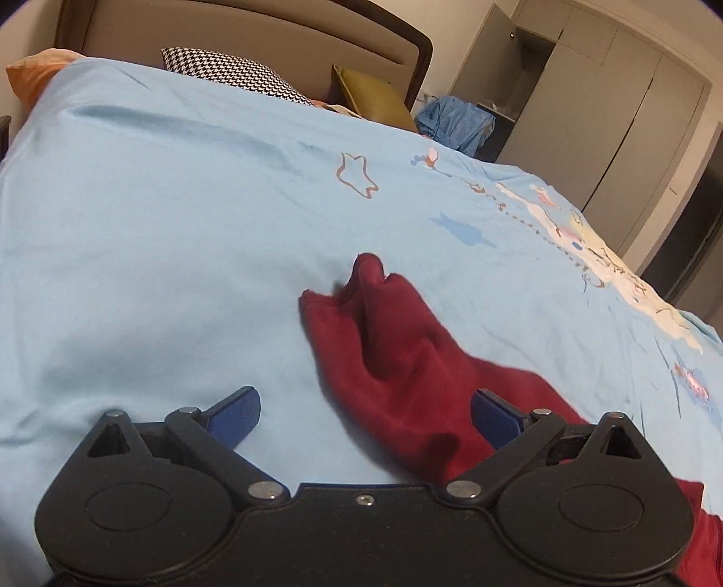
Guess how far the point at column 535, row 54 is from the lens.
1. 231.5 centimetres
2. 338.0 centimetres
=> 1.
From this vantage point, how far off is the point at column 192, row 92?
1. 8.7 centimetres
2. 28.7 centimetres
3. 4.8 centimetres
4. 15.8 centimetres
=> 2.
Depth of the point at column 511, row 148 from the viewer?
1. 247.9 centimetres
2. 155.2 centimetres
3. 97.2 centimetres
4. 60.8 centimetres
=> 1.
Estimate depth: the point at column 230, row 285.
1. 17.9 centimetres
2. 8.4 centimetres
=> 1.
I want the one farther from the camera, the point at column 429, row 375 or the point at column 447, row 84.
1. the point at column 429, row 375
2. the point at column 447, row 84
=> 2.
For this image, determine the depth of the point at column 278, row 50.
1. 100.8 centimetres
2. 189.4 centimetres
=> 1.
